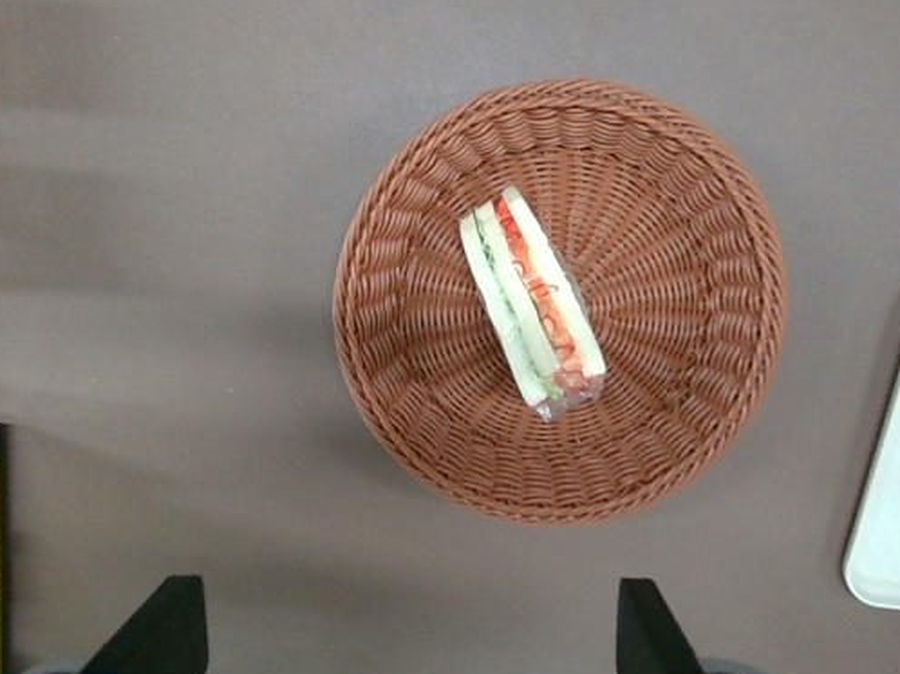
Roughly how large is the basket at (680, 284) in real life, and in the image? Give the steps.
Physical size ~ 28.9 cm
Edge pixels: (437, 487), (685, 114)
Size in the image = sqrt((685 - 437)**2 + (487 - 114)**2) = 448 px
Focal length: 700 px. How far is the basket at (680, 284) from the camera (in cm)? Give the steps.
Distance = focal length * physical size / size in the image = 700 * 28.9 / 448 = 45.2 cm
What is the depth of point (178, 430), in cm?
53.7
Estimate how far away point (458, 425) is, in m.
0.518
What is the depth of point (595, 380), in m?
0.392
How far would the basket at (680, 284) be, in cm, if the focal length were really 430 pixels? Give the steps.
Distance = focal length * physical size / size in the image = 430 * 28.9 / 448 = 27.7 cm
